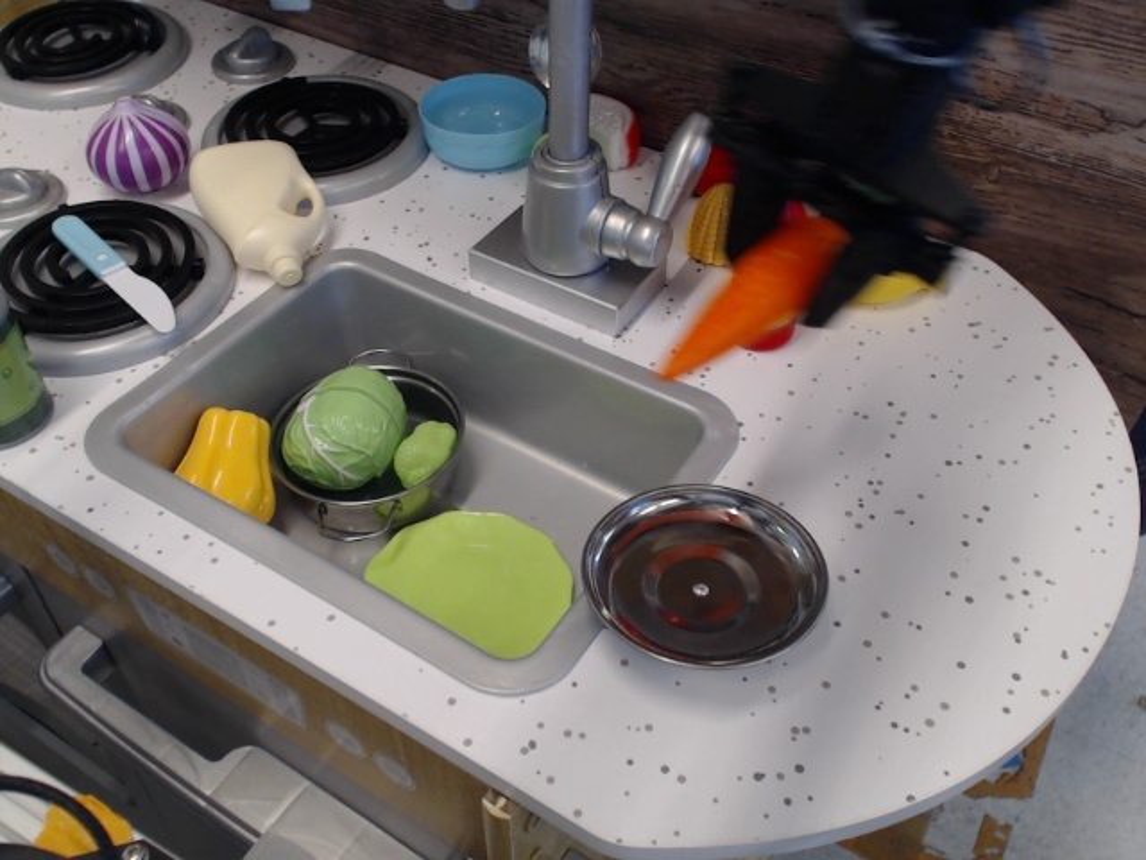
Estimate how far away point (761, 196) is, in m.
0.38
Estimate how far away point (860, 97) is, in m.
0.34
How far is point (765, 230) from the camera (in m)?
0.41
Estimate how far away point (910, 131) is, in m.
0.35
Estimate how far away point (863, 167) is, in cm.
34.8
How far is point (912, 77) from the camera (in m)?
0.32
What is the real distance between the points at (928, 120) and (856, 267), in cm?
5.3
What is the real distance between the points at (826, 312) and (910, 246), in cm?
4.1
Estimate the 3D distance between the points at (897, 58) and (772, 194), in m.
0.08
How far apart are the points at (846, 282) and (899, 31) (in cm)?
8.9
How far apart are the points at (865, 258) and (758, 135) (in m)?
0.06
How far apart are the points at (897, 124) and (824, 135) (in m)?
0.03
